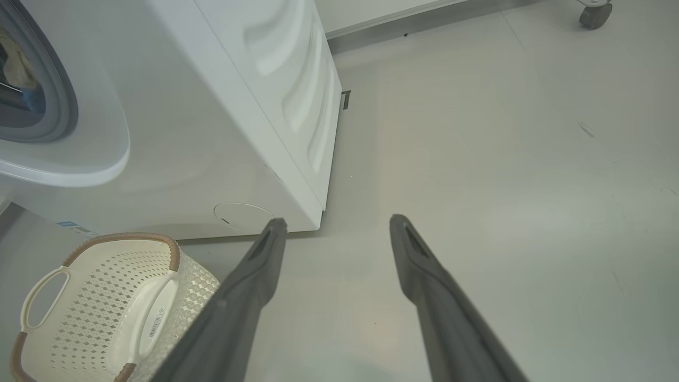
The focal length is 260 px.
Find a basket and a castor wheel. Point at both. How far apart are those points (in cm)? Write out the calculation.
Basket: at (95, 297), depth ≈ 47.2 cm
Castor wheel: at (594, 14), depth ≈ 56.3 cm
Gap across the image ≈ 122.4 cm
Depth gap = 56.3 - 47.2 = 9.1 cm
Total distance = sqrt(gap across the image^2 + depth gap^2) = sqrt(122.4^2 + 9.1^2) = 122.7 cm
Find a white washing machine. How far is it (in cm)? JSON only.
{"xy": [211, 106], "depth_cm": 25.0}
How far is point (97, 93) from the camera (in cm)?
26.6
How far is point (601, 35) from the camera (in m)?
0.564
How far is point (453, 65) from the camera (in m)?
0.653
